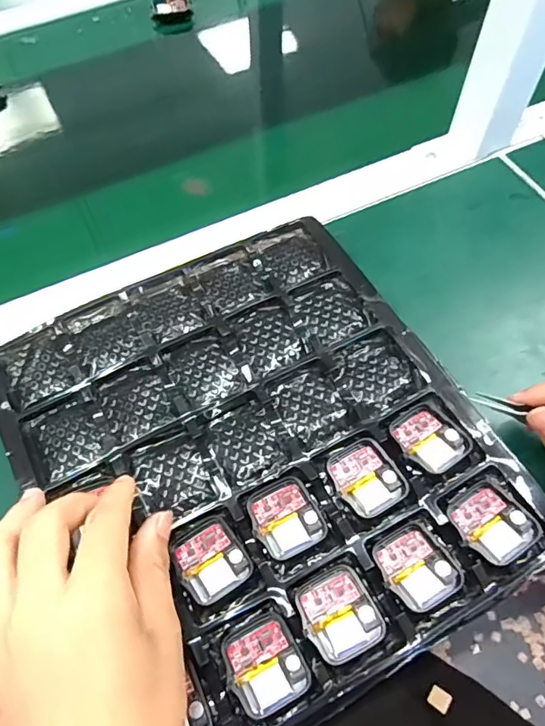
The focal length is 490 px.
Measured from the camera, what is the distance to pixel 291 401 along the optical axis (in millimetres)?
318

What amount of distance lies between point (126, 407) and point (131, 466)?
40 millimetres

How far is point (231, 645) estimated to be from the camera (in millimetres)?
246

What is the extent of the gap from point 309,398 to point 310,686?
162mm

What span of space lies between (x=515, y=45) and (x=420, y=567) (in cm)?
37.6

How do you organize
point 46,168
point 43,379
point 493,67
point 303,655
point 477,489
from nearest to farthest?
point 303,655 < point 477,489 < point 43,379 < point 493,67 < point 46,168

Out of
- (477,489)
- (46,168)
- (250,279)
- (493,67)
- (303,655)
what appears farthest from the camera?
(46,168)

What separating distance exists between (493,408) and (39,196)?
1044 mm

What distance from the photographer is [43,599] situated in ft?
0.61

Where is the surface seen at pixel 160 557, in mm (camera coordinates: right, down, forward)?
(-55, 96, 236)

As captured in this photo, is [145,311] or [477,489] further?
[145,311]

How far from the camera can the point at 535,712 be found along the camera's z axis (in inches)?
32.53

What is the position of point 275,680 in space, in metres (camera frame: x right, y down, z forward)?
(0.002, 0.159, 0.236)

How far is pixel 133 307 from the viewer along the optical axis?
0.36m

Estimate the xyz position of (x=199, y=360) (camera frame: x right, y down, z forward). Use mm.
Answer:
(-49, -1, 333)

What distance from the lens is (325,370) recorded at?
0.33m

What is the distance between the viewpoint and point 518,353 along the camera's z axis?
1.213 ft

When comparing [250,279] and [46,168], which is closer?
[250,279]

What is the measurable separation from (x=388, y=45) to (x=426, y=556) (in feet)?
4.17

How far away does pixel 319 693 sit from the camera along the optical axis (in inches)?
9.09

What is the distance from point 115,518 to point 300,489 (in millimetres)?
110

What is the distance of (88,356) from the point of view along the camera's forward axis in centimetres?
33.8

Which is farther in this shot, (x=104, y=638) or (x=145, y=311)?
(x=145, y=311)
